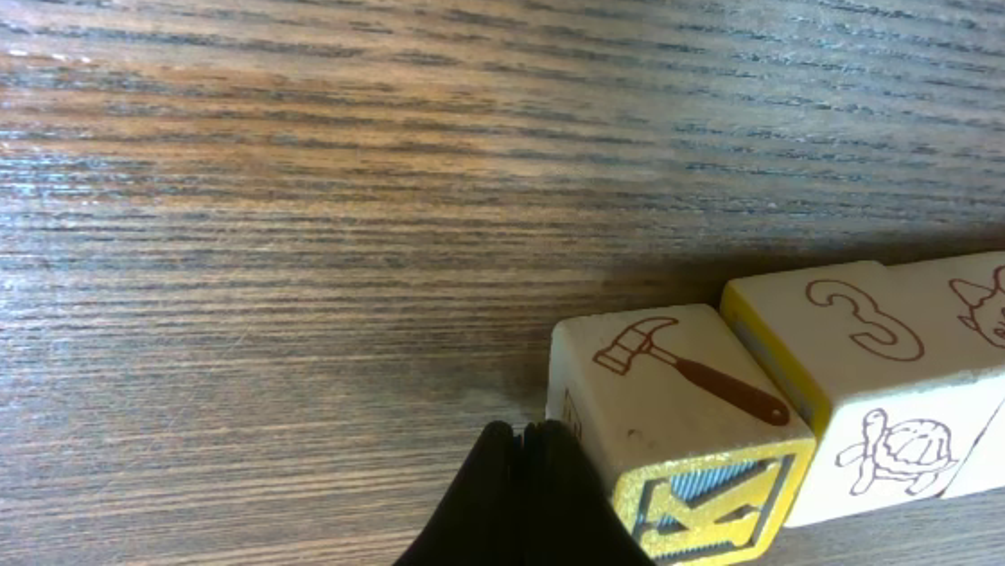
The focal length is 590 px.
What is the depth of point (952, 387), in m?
0.080
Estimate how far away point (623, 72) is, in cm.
7.7
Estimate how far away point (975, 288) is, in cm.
9.9
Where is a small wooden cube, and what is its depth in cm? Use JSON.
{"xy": [896, 389], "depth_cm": 7.8}
